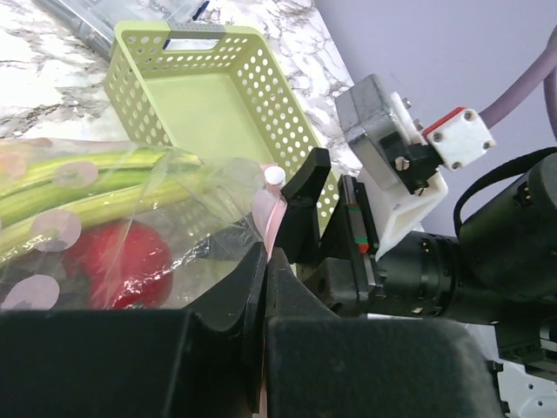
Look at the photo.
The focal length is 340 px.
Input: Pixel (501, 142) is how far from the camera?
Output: About 0.639 m
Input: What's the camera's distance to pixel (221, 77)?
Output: About 0.494 m
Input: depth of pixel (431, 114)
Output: About 0.704 m
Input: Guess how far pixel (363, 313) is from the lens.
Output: About 0.157 m
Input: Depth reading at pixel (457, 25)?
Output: About 0.633 m
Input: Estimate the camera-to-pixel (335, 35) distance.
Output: About 0.791 m
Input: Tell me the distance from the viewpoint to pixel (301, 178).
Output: About 0.215 m
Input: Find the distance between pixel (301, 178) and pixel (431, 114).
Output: About 0.602 m
